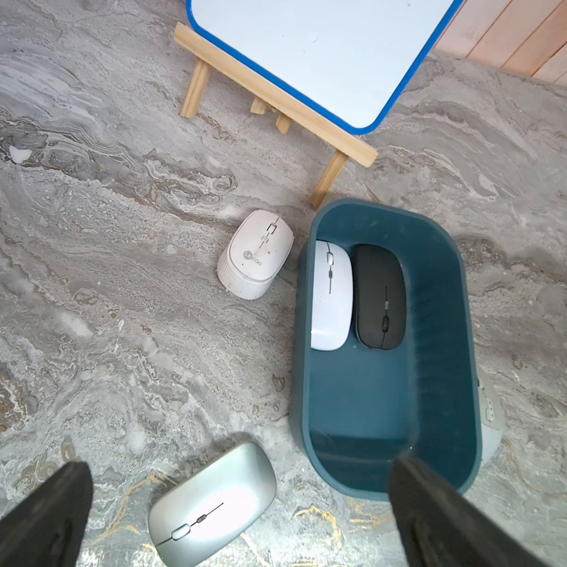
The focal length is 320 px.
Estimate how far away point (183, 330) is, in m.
0.31
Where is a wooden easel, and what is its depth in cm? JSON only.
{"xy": [271, 97], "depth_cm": 29.6}
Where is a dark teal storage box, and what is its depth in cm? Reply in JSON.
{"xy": [376, 404], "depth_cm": 32.0}
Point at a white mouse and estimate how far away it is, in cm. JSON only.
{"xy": [331, 292], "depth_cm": 31.0}
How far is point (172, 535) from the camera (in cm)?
24.9
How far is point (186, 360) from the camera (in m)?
0.30
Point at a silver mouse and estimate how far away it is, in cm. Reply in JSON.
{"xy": [199, 516], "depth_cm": 25.5}
